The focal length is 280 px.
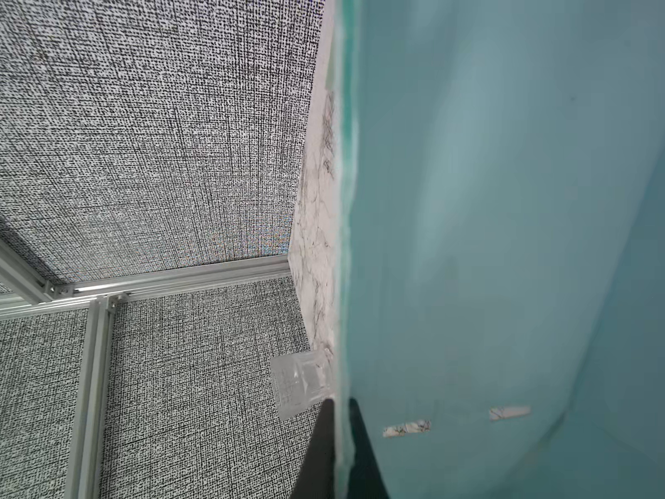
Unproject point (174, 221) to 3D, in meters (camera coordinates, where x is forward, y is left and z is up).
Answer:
(0.534, 0.298, 0.049)

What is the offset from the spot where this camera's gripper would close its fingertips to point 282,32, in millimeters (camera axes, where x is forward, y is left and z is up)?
(262, 63, 306)

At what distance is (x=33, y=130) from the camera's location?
35.8cm

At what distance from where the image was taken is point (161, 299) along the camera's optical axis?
0.63m

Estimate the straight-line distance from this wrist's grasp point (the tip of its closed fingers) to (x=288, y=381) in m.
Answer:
0.34

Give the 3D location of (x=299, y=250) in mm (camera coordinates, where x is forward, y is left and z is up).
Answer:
(541, 62, -4)

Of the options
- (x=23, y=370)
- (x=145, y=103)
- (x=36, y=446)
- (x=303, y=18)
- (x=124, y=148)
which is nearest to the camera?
(x=303, y=18)

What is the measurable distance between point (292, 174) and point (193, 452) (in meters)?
0.50

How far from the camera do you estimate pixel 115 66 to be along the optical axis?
1.108ft

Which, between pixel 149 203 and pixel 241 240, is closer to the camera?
pixel 149 203

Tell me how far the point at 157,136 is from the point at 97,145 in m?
0.08

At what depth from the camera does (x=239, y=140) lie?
0.45m

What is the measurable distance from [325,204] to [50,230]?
1.525ft

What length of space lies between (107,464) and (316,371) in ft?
1.27

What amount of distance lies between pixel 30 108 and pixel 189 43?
7.93 inches

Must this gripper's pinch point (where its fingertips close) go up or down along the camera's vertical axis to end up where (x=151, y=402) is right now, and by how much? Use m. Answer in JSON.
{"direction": "down", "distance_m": 0.213}

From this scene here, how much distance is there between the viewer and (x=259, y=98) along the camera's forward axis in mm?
410

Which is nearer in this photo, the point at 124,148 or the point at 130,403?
the point at 124,148

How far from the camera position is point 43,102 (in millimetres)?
342

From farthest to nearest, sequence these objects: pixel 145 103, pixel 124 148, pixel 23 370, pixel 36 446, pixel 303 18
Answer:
pixel 23 370 → pixel 36 446 → pixel 124 148 → pixel 145 103 → pixel 303 18

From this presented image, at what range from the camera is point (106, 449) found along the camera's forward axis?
469 millimetres

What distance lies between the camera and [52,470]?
0.44 meters

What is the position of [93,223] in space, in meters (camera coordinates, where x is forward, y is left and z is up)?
(0.481, 0.404, 0.041)

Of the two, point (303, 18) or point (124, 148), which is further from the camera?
point (124, 148)

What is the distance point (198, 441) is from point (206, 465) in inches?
1.55

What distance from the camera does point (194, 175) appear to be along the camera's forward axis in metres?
0.48
